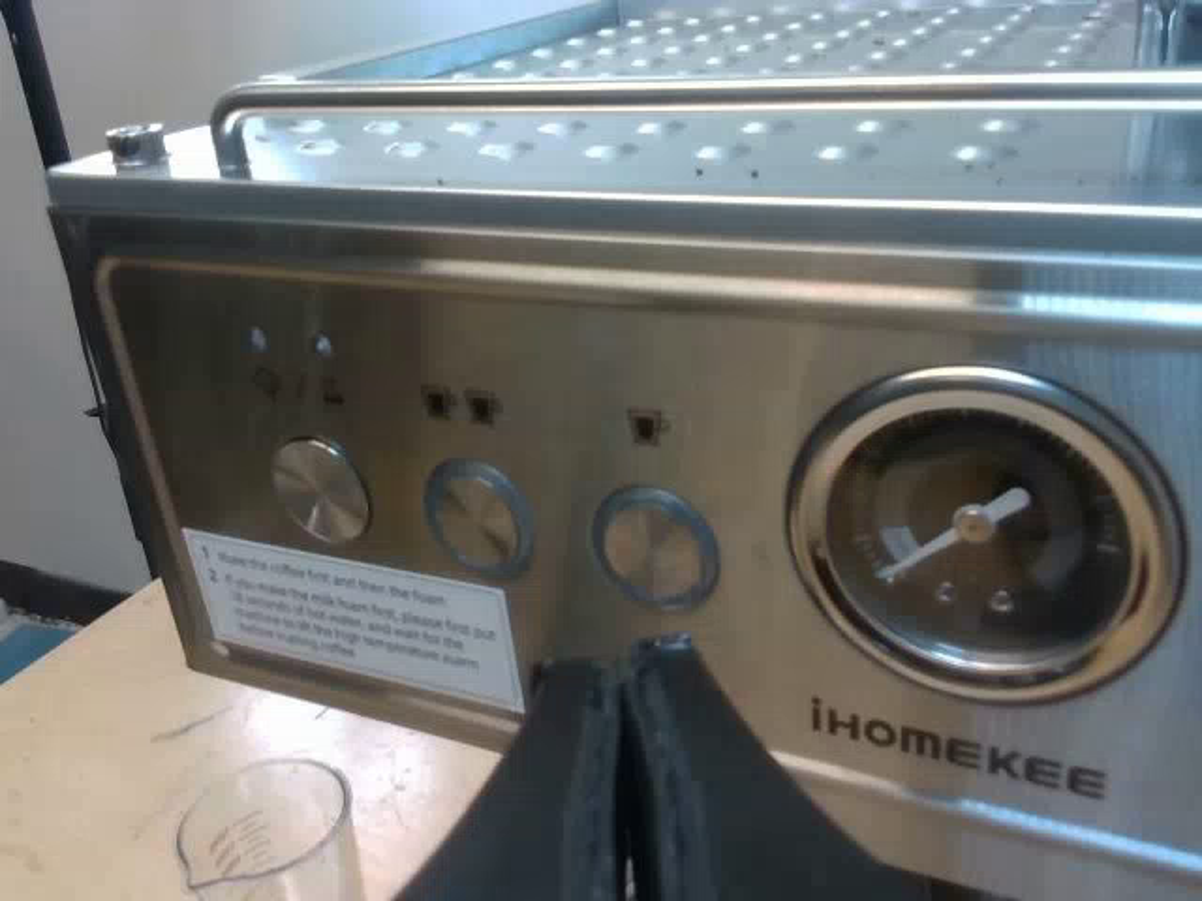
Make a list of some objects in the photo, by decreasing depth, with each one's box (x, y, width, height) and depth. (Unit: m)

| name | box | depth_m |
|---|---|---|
| clear measuring glass | [177, 758, 185, 143] | 0.376 |
| silver espresso machine | [49, 0, 1153, 901] | 0.140 |

